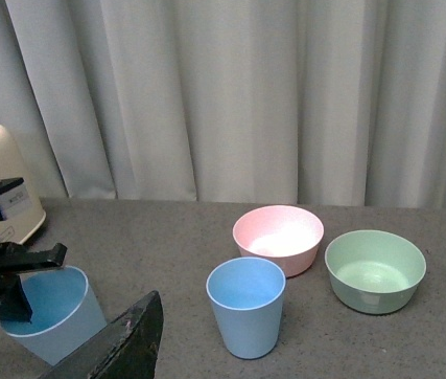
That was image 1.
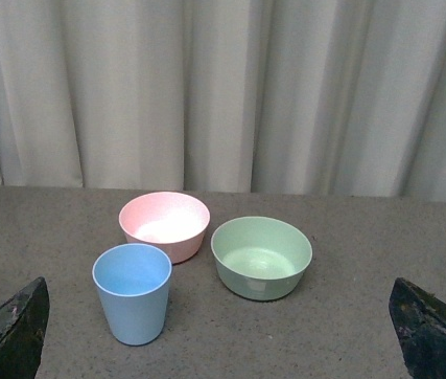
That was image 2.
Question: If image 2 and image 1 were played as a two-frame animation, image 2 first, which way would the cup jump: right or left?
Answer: Right

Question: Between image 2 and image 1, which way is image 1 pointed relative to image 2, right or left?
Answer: Left

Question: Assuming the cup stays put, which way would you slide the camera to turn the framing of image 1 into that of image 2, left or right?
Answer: Right

